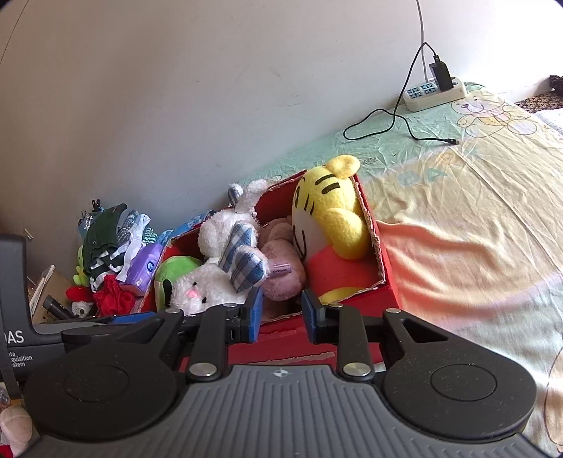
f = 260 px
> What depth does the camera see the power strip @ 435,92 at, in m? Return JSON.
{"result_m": 0.493}
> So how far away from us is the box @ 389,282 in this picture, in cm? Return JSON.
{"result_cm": 15.0}
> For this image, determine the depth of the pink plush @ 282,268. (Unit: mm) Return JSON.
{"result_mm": 212}
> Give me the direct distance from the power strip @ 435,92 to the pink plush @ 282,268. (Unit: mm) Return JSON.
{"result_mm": 587}
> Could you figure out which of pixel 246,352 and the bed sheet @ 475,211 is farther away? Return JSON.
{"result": "bed sheet @ 475,211"}
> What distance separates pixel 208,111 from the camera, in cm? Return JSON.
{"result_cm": 66.5}
